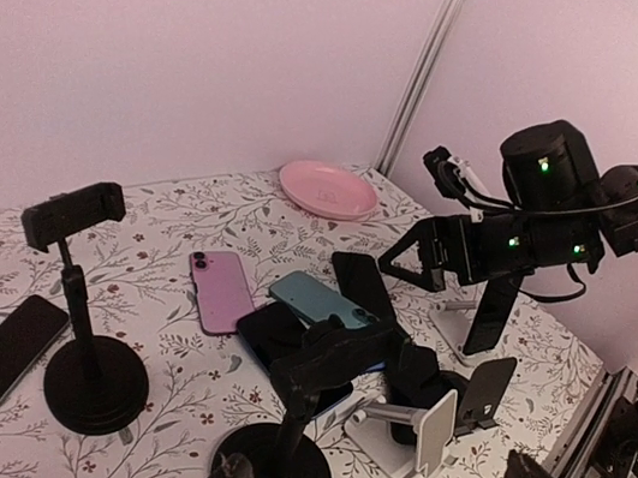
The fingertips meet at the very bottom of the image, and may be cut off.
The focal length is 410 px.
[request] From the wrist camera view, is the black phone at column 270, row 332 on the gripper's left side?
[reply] Yes
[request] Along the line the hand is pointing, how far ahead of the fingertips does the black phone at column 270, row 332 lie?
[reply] 31.7cm along the approach axis.
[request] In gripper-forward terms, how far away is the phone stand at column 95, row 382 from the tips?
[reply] 17.7cm along the approach axis.
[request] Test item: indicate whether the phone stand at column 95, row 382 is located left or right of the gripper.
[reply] Left for the phone stand at column 95, row 382.
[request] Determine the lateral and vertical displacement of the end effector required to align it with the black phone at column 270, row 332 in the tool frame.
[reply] It's 12.4cm to the left and 17.3cm down in the gripper's frame.
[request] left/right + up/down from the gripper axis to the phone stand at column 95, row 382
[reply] To line the gripper up with the phone stand at column 95, row 382 in its own frame, it should move 27.1cm to the left and 14.7cm down.
